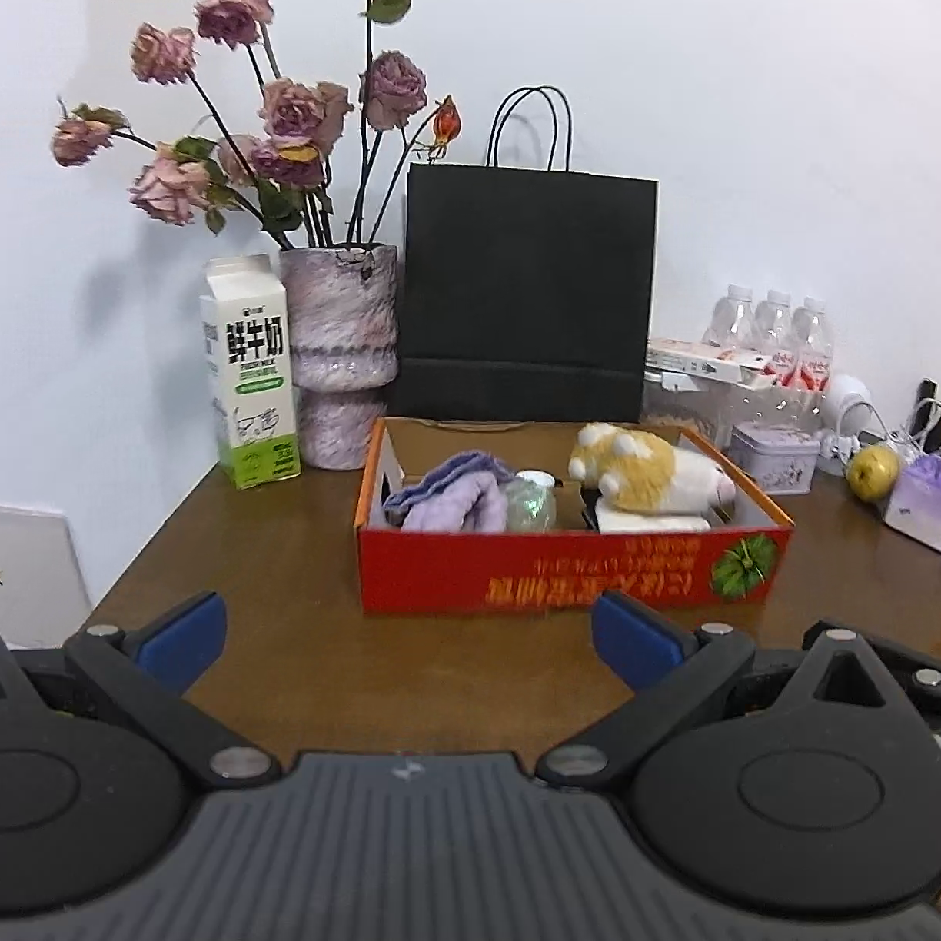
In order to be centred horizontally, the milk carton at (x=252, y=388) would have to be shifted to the right.
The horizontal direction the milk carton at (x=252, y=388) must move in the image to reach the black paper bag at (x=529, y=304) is right.
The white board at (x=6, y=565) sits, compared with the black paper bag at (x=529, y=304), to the left in the photo.
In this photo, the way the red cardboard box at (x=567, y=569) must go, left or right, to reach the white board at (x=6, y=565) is left.
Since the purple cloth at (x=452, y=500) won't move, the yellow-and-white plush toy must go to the left in the image to meet it.
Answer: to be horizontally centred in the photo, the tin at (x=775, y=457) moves left.
